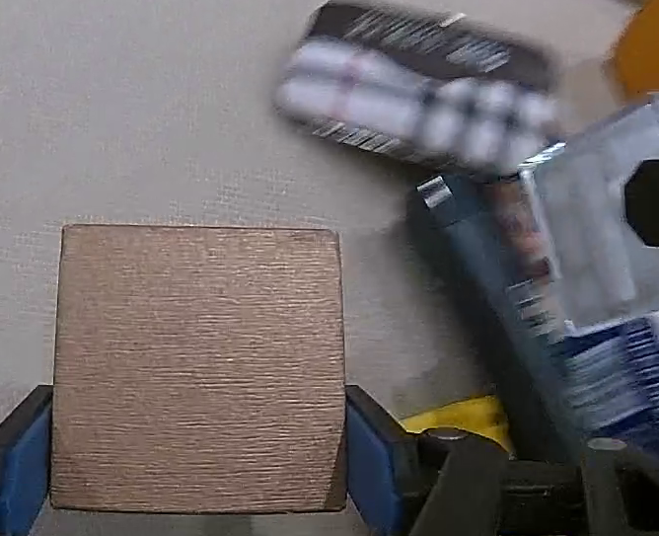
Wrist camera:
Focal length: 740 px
Operator: How far does pixel (52, 164) lie from the point of view of this shot? Answer in centimetres. Tell me briefly.
Robot: About 25.3 cm.
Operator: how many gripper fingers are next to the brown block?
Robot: Two, one on each side
Operator: How much distance lies between the spot at (487, 288) and pixel (403, 511), point to point? Answer in centimetres. Tell me briefly.
Robot: About 15.1 cm.
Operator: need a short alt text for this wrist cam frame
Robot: A gripper with blue-sided fingers around a brown wood-grained block, with blurry packaged items on a pale surface beyond.
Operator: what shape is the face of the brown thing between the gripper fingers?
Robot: Its face is roughly square.
